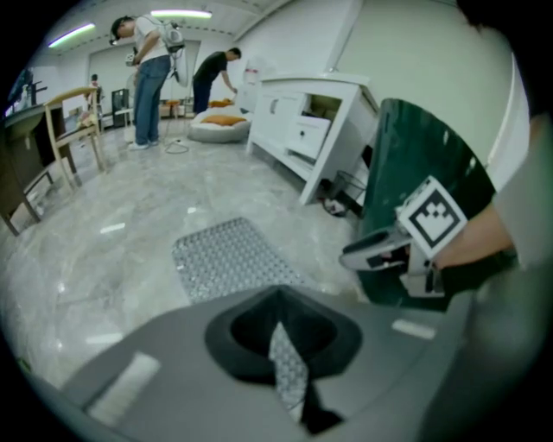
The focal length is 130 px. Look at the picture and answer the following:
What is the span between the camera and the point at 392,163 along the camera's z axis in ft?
0.961

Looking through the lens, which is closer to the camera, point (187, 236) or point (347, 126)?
point (187, 236)

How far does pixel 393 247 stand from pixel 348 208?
81.3cm

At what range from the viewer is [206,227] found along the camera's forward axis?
0.517 metres

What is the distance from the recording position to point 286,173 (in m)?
1.177

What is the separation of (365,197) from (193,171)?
3.443ft

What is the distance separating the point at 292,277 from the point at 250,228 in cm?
27.9

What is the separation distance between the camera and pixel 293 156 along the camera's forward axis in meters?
0.852

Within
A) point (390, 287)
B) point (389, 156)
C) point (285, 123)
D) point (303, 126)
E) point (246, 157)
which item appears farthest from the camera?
point (246, 157)

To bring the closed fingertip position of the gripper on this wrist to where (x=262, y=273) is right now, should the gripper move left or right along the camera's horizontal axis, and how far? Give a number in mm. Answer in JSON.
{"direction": "left", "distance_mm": 60}

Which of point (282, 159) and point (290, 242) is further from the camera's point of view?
point (282, 159)

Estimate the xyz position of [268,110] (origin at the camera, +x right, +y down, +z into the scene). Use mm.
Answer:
(-72, -923, 898)

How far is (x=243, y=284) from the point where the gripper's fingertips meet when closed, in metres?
0.344

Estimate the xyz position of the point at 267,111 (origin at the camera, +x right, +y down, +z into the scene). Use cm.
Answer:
(-8.0, -92.5, 91.0)

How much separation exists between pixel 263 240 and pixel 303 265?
0.200 m

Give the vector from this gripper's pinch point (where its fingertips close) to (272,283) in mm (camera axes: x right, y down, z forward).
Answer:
(-23, 160, 309)

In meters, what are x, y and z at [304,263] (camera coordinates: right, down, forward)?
(0.116, 0.179, 0.525)

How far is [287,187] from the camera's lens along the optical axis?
97.5cm

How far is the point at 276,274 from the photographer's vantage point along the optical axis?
445 millimetres

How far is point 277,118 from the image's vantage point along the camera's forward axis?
0.846 m

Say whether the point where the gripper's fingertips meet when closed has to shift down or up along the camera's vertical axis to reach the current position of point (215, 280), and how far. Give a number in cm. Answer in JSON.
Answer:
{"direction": "down", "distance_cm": 14.0}

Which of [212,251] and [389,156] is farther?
[212,251]

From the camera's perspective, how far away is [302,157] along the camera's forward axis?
32.01 inches

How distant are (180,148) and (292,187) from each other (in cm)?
121.8

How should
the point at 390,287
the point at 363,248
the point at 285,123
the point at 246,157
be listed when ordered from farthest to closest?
the point at 246,157, the point at 285,123, the point at 390,287, the point at 363,248

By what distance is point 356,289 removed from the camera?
48.8 centimetres

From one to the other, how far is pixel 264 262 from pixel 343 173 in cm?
82.5
